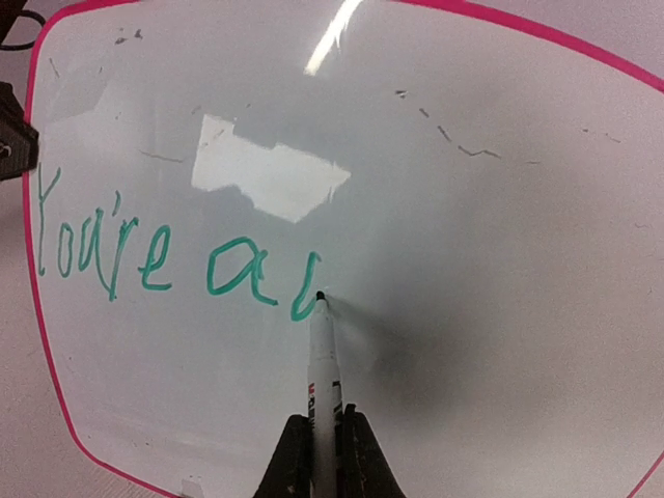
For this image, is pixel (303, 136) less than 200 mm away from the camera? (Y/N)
Y
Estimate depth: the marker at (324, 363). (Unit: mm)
110 mm
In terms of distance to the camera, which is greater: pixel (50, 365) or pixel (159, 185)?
Pixel (50, 365)
